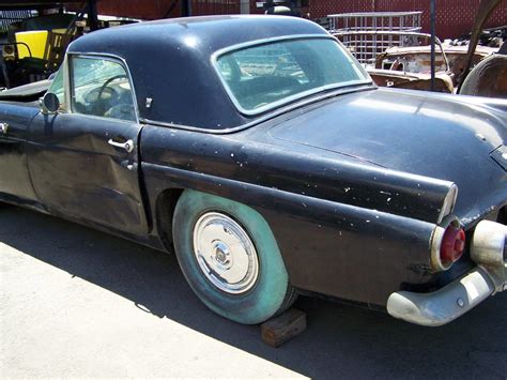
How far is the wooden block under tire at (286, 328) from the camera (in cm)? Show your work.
Opposite edges: (262, 339), (306, 316)
True size ≈ 26.5 cm
Size in pixels = sqrt((306 - 262)^2 + (339 - 316)^2) = 50 px
Focal length ≈ 570 px
Depth = focal length * true size / size in pixels = 570 * 26.5 / 50 = 302.1 cm
